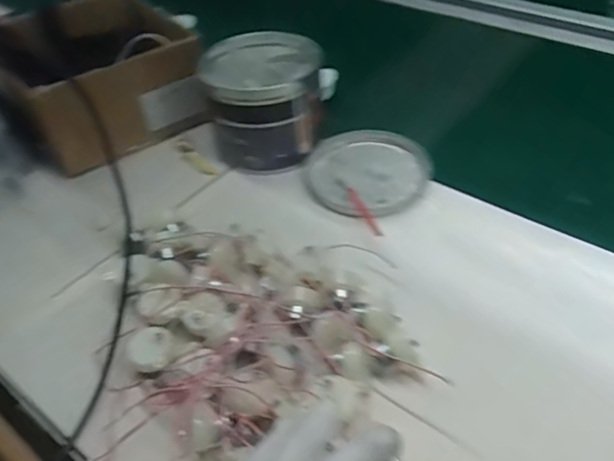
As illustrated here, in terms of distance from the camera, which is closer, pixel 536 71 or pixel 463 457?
pixel 463 457

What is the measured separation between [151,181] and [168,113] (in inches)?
4.22

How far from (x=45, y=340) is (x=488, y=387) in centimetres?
36.4

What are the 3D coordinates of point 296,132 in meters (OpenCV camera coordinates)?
(-0.010, -0.102, 0.519)

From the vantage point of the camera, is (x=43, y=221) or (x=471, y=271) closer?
(x=471, y=271)

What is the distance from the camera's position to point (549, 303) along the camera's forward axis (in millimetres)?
398

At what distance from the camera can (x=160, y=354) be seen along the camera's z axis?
0.368 meters

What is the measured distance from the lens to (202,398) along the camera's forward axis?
1.118ft

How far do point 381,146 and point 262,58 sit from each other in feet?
0.575

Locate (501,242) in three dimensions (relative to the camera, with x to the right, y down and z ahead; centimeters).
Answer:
(17.5, 1.1, 43.7)

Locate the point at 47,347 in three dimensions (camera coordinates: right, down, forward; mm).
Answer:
(-221, 101, 443)

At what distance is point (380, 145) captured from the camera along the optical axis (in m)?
0.555

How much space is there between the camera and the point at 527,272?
418 millimetres

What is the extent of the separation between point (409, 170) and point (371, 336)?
21.9 centimetres

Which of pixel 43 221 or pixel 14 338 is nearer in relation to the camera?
pixel 14 338

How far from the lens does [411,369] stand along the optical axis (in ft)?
1.158

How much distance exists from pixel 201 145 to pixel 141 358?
286 mm

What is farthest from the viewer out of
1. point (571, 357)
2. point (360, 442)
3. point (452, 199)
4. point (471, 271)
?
point (452, 199)

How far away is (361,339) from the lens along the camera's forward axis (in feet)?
1.162

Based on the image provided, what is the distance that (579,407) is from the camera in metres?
0.340

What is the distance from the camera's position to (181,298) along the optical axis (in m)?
0.394

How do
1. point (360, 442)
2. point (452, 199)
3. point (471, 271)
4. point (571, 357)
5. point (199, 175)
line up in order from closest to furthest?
point (360, 442), point (571, 357), point (471, 271), point (452, 199), point (199, 175)

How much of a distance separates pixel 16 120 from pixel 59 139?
0.163ft
